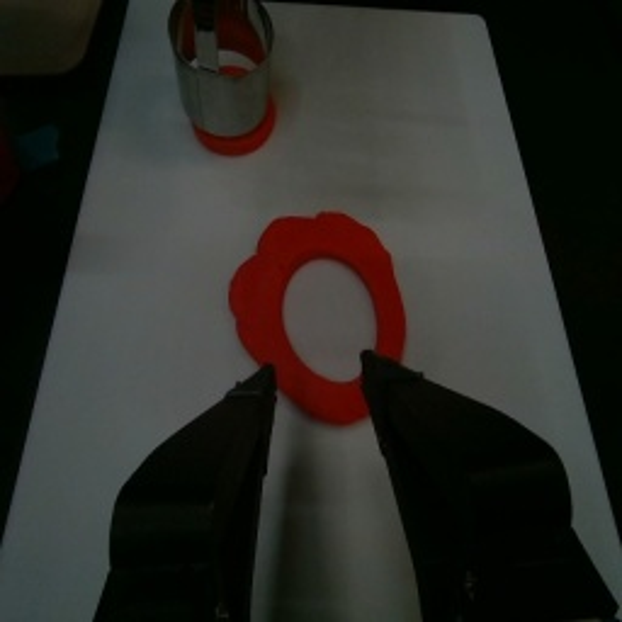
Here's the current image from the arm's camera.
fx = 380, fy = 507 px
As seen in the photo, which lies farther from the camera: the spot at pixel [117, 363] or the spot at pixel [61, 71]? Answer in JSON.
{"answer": "spot at pixel [61, 71]"}
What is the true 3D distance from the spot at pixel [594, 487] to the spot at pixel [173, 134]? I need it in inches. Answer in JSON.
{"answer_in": 10.8}
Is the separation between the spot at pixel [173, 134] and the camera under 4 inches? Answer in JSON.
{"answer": false}
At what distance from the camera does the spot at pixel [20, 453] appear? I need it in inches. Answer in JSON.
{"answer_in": 6.7}
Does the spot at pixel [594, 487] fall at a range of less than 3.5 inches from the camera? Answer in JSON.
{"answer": false}
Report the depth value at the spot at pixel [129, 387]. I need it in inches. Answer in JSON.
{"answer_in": 7.2}
